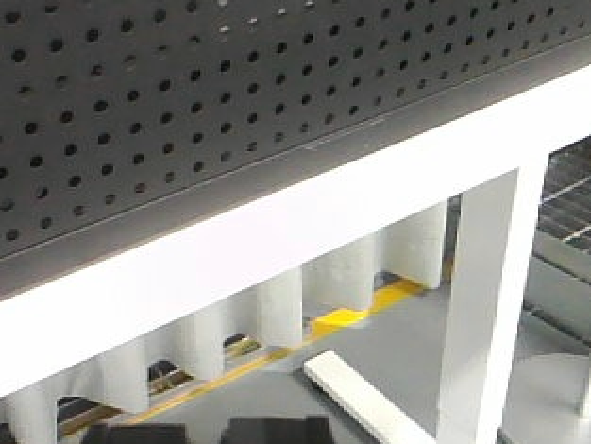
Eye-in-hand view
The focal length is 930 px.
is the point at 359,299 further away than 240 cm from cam Nope.
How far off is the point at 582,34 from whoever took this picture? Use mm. 576
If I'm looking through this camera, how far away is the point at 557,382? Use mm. 1526
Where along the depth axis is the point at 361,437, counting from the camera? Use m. 1.452
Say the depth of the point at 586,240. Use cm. 157.4
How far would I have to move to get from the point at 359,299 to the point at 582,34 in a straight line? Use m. 1.144
